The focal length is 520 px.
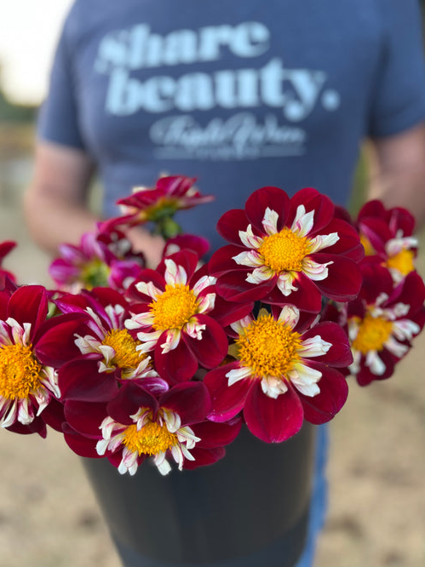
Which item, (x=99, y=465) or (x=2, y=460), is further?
(x=2, y=460)

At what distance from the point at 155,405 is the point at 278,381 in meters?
0.06

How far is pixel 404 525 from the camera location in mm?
1269

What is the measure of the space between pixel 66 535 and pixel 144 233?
3.27ft

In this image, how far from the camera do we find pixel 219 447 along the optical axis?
28 centimetres

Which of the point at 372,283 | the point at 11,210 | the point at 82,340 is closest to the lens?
the point at 82,340

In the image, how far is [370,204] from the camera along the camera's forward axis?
361 millimetres

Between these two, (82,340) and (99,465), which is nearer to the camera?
(82,340)

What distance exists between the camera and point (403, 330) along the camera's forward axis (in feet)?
1.10

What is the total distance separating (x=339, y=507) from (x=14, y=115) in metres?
7.15

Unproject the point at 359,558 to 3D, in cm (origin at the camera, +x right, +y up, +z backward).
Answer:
(34, -64, -121)

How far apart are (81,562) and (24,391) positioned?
1171mm

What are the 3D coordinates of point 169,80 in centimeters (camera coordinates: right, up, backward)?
(-6, 28, -72)

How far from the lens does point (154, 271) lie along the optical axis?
0.30 meters

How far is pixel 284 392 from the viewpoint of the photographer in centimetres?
27

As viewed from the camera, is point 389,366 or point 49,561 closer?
point 389,366

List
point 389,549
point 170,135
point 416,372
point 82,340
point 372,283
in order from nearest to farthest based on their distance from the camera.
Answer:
point 82,340 < point 372,283 < point 170,135 < point 389,549 < point 416,372

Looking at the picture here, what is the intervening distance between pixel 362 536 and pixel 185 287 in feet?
3.96

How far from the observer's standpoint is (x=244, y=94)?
2.32 feet

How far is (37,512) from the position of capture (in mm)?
1397

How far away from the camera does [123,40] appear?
28.9 inches

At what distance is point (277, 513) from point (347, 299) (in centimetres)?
21

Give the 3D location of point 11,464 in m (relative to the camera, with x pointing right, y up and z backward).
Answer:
(-0.61, -0.55, -1.59)
